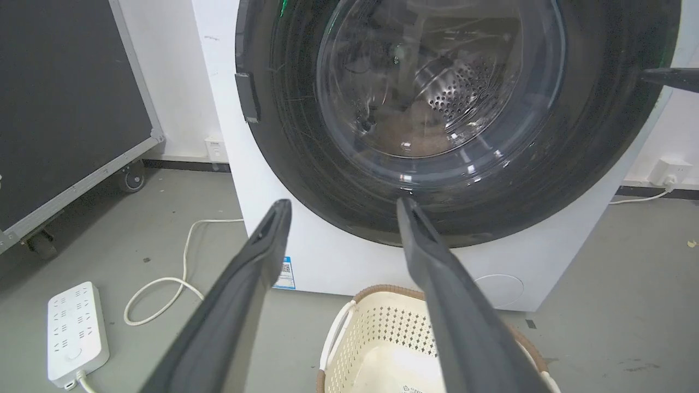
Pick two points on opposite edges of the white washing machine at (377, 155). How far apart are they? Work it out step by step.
Real size ≈ 60.0 cm
Edge pixels: (227, 155), (636, 155)
Size in the image = 636 − 227 = 409 px
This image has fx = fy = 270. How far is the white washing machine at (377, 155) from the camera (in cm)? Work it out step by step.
Depth = focal length × real size / size in the image = 270 × 60.0 / 409 = 39.6 cm
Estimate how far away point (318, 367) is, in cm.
50.0
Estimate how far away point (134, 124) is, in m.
0.939
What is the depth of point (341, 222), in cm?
43.2
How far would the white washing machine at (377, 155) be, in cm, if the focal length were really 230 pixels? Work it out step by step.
Depth = focal length × real size / size in the image = 230 × 60.0 / 409 = 33.7 cm
